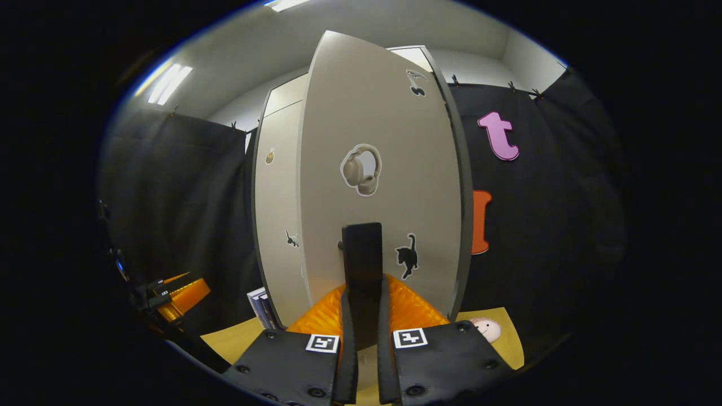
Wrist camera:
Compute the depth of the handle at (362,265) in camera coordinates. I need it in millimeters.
I'd say 128 millimeters.
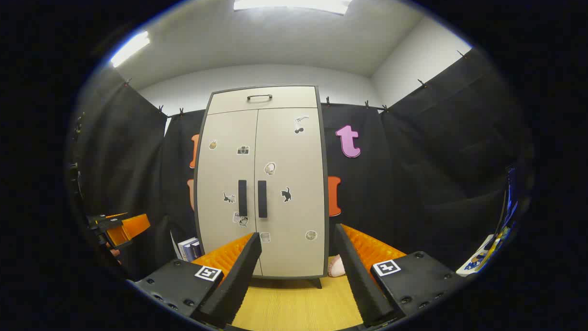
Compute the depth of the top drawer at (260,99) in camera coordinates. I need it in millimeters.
I'd say 657 millimeters.
